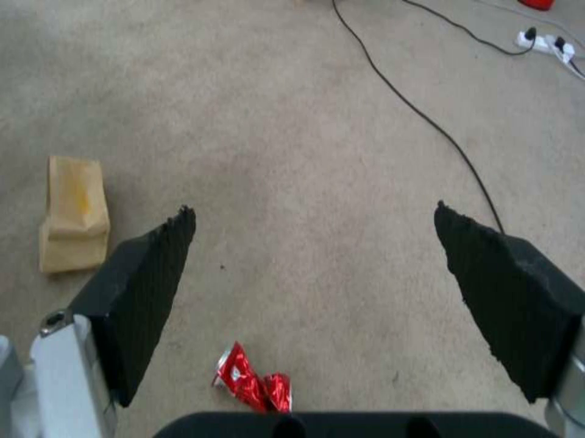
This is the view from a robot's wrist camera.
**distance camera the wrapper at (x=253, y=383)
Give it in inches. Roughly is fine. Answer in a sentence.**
Relative to the camera, the wrapper at (x=253, y=383) sits at a depth of 15in.

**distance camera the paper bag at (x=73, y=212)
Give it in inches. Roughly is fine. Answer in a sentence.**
Relative to the camera, the paper bag at (x=73, y=212) sits at a depth of 18in.

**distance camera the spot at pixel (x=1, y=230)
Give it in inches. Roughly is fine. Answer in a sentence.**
Relative to the camera, the spot at pixel (x=1, y=230) sits at a depth of 20in.

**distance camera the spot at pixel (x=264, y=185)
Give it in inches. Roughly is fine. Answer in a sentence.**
Relative to the camera, the spot at pixel (x=264, y=185) sits at a depth of 25in.

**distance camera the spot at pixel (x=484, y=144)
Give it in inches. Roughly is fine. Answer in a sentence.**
Relative to the camera, the spot at pixel (x=484, y=144) sits at a depth of 33in.

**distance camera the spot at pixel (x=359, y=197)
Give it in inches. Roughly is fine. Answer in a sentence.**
Relative to the camera, the spot at pixel (x=359, y=197) sits at a depth of 26in.

